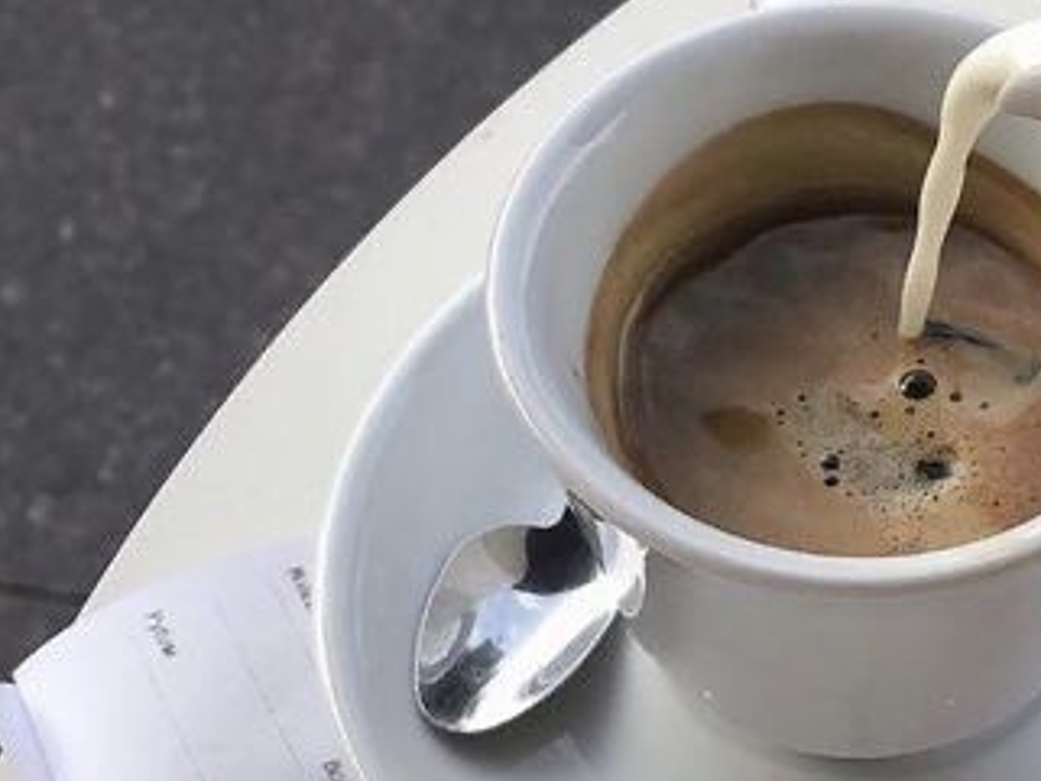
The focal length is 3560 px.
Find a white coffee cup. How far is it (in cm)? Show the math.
Pixel: (779, 597)
Endpoints: (682, 40), (968, 734)
Apparent size = sqrt((968 - 682)^2 + (734 - 40)^2) = 751 px
Physical size: about 9.5 cm
Distance from the camera = focal length * physical size / apparent size = 3560 * 9.5 / 751 = 45.0 cm
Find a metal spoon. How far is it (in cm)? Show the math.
Pixel: (520, 617)
Endpoints: (419, 708), (614, 529)
Apparent size = sqrt((614 - 419)^2 + (708 - 529)^2) = 265 px
Physical size: about 3.6 cm
Distance from the camera = focal length * physical size / apparent size = 3560 * 3.6 / 265 = 48.4 cm
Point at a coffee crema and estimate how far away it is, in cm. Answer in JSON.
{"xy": [828, 358], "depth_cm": 51.4}
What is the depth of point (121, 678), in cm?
47.9
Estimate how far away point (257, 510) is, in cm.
50.5
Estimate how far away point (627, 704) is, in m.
0.480
